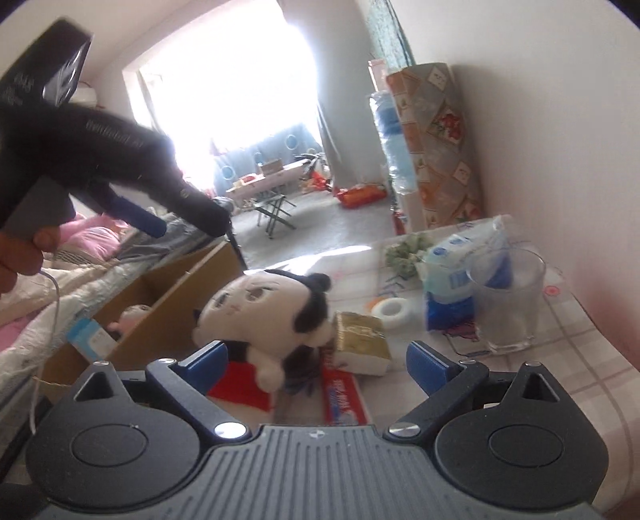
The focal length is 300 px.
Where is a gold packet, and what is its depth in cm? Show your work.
Location: (360, 336)
Opposite edges: (333, 341), (389, 346)
Span in the image = sqrt((389 - 333)^2 + (346 - 341)^2) = 56 px
Actual span ≈ 5.3 cm
Depth = focal length * actual span / span in the image = 300 * 5.3 / 56 = 28.4 cm
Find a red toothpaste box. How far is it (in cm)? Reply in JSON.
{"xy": [343, 395], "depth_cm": 24.4}
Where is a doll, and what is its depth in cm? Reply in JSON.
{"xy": [263, 312], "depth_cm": 27.1}
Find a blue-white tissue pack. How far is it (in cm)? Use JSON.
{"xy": [456, 272], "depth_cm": 26.1}
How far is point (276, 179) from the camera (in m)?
2.56
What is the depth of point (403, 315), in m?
0.32
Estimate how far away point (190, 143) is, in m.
3.40
